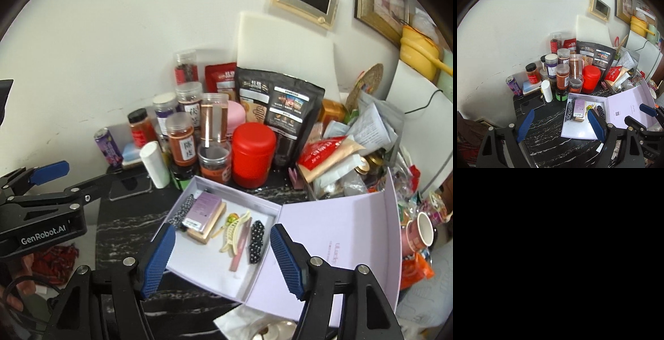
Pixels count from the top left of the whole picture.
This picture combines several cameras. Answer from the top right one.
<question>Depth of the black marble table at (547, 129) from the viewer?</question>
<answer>About 34.5 centimeters.</answer>
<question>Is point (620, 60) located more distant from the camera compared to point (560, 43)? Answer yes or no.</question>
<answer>Yes.</answer>
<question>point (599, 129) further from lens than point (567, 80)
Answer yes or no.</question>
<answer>No.</answer>
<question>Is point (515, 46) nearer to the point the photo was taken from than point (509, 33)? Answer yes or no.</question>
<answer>No.</answer>
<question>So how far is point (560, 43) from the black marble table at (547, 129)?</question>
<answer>About 42.8 centimeters.</answer>
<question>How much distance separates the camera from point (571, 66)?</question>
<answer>About 35.3 centimeters.</answer>
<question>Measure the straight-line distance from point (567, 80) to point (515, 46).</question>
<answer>About 30.4 centimeters.</answer>
